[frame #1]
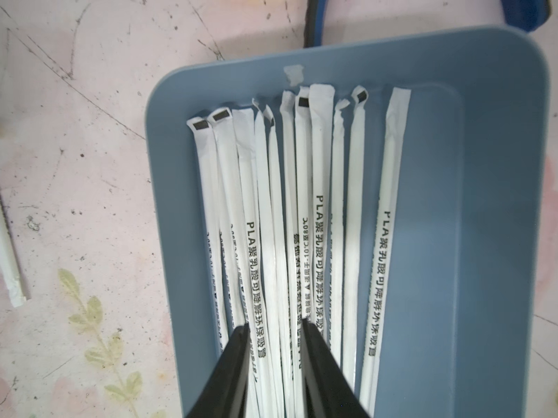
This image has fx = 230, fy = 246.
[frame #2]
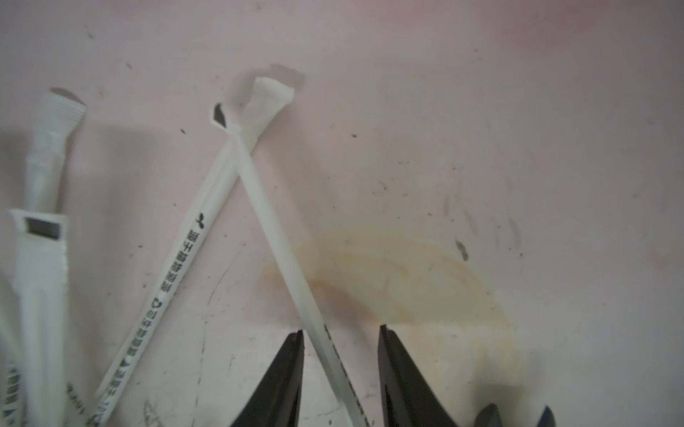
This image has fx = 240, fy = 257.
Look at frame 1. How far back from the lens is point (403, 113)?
Point (403, 113) sits about 0.14 meters away.
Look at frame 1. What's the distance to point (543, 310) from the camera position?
It's roughly 0.16 meters from the lens.
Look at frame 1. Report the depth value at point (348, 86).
The camera is 0.14 meters from point (348, 86).
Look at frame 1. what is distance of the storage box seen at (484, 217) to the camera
Maybe 0.14 meters.
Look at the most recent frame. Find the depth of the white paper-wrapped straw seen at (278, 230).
0.10 meters from the camera.
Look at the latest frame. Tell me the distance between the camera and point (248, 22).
I'd say 0.09 meters.
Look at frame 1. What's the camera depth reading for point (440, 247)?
0.16 meters.
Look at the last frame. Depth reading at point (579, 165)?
Looks like 0.10 meters.
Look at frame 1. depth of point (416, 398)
The camera is 0.17 meters from point (416, 398).
